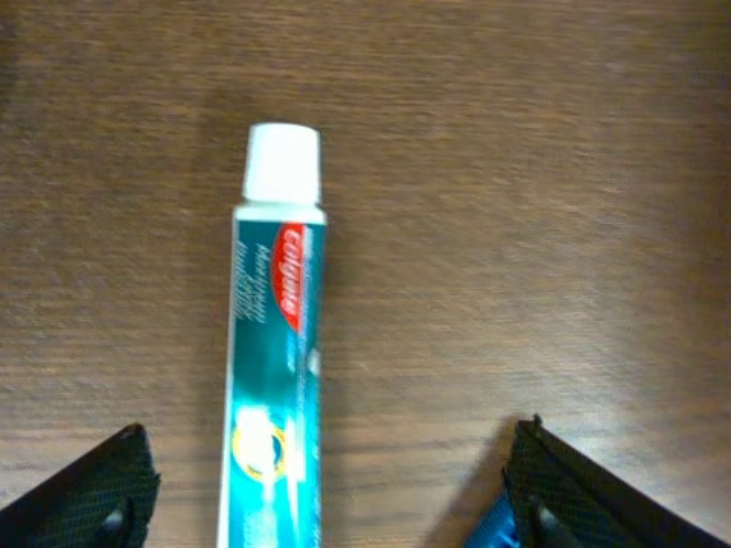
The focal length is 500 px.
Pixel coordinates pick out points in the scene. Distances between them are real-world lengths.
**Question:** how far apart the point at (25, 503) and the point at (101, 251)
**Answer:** Around 3.1 inches, point to point.

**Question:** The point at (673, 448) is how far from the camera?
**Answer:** Somewhere near 5.9 inches.

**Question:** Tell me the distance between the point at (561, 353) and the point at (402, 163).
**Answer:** Just about 2.8 inches.

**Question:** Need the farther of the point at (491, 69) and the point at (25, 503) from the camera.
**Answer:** The point at (491, 69).

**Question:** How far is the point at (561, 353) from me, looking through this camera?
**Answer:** I'd say 5.7 inches.

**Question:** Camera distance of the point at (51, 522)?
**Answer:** The camera is 2.4 inches from the point at (51, 522).

